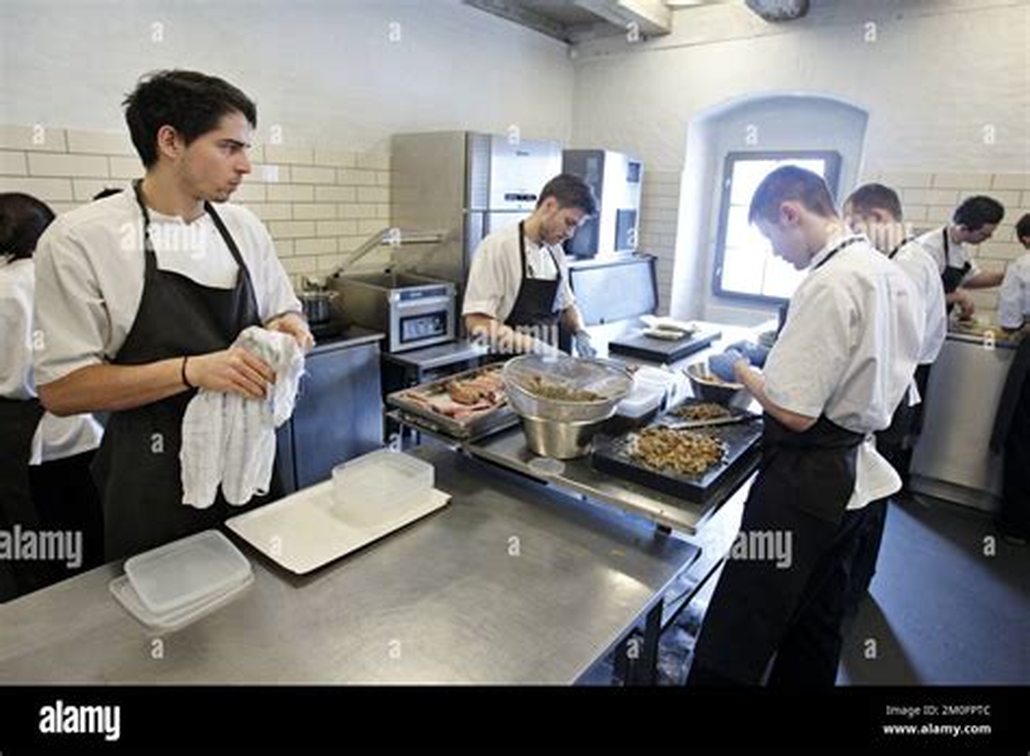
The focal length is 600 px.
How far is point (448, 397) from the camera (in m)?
1.949
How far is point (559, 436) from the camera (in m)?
1.714
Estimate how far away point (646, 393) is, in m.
2.009
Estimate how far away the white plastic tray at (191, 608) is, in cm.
118.3
